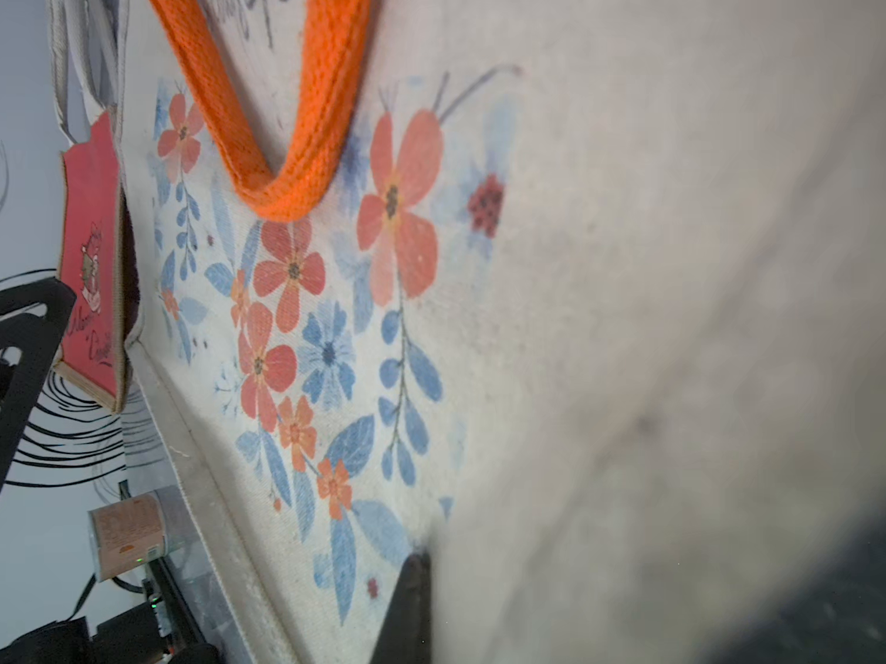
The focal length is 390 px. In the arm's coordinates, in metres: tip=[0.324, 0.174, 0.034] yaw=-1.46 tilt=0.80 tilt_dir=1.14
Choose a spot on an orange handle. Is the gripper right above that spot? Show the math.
Orange handle: pixel (283, 199)
Spot straight below the gripper: (459, 567)
Offset right in the image ~ -0.054 m
Offset up in the image ~ 0.088 m
Image right, in the arm's axes = (cos(yaw), sin(yaw)) = (cos(-1.46), sin(-1.46)) = (0.111, -0.994)
Image up, in the arm's axes = (-sin(yaw), cos(yaw)) = (0.994, 0.111)
Move = offset right * image right + offset up * image up = -0.054 * (0.111, -0.994) + 0.088 * (0.994, 0.111) = (0.081, 0.063) m
Goal = tip + move = (0.324, 0.174) + (0.081, 0.063) = (0.405, 0.237) m
Length of the move = sqrt(0.081**2 + 0.063**2) = 0.103 m
Lined up (within 0.02 m)? 0.103 >= 0.02, so no
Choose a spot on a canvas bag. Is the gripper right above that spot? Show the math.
Canvas bag: pixel (748, 172)
Spot straight below the gripper: (459, 567)
Offset right in the image ~ 0.054 m
Offset up in the image ~ 0.073 m
Image right, in the arm's axes = (cos(yaw), sin(yaw)) = (cos(-1.46), sin(-1.46)) = (0.111, -0.994)
Image up, in the arm's axes = (-sin(yaw), cos(yaw)) = (0.994, 0.111)
Move = offset right * image right + offset up * image up = 0.054 * (0.111, -0.994) + 0.073 * (0.994, 0.111) = (0.079, -0.046) m
Goal = tip + move = (0.324, 0.174) + (0.079, -0.046) = (0.403, 0.128) m
Length of the move = sqrt(0.079**2 + (-0.046)**2) = 0.091 m
Lined up (within 0.02 m)? 0.091 >= 0.02, so no
